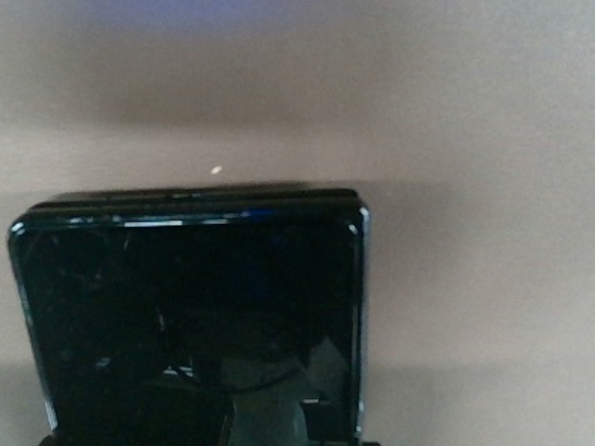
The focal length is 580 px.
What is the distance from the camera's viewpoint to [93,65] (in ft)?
0.37

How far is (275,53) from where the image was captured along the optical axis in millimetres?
116

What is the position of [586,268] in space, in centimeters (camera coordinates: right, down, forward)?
(6.7, 1.1, 14.0)

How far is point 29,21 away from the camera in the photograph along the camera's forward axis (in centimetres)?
11.0

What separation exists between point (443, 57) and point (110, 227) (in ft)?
0.24

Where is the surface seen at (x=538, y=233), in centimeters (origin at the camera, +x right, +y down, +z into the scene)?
(5.4, 0.3, 13.5)

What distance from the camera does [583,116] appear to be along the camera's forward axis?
125mm

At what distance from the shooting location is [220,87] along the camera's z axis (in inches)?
4.63

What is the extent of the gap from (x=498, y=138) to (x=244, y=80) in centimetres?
5.4

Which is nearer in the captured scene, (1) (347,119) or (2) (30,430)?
(1) (347,119)

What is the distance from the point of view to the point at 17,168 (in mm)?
121

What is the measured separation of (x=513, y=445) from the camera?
0.16 m

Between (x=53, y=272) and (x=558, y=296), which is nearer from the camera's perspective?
(x=53, y=272)

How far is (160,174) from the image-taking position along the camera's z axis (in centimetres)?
12.4

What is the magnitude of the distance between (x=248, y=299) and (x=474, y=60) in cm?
6.5

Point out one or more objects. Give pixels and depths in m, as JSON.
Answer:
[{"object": "phone", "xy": [197, 385], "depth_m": 0.123}]
